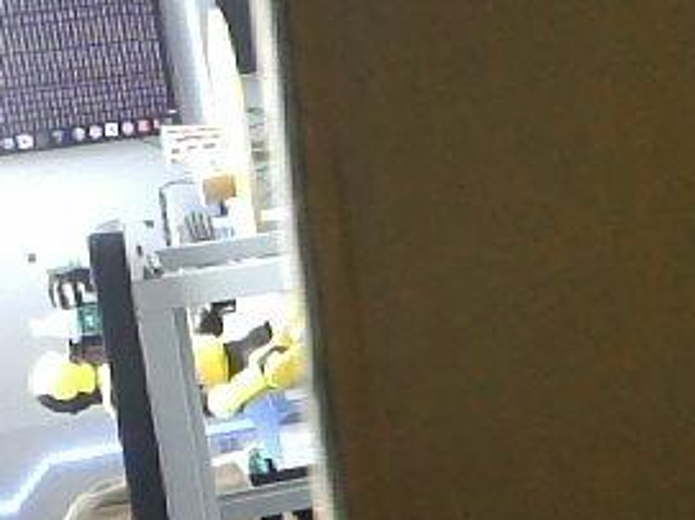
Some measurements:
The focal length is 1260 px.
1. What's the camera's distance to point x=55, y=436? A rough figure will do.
Around 4.8 meters.
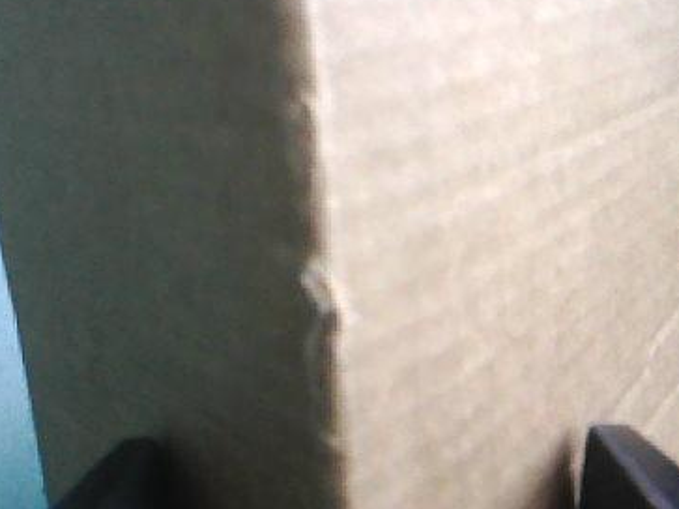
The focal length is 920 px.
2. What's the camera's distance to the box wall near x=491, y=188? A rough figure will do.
Around 0.1 meters.
